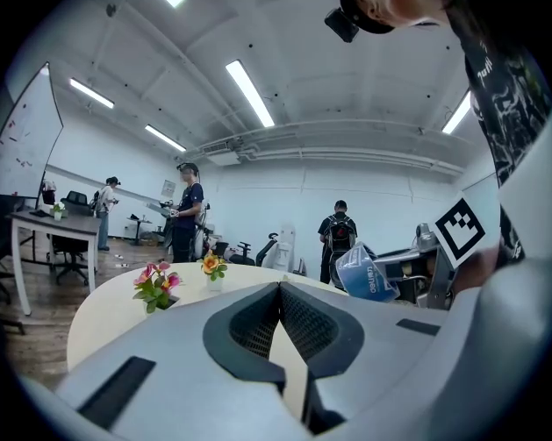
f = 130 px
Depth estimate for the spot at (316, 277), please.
approximately 271cm
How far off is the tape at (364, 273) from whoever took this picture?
approximately 14cm
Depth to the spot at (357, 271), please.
approximately 14cm
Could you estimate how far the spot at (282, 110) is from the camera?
approximately 245cm
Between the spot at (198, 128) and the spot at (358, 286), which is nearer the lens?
the spot at (358, 286)
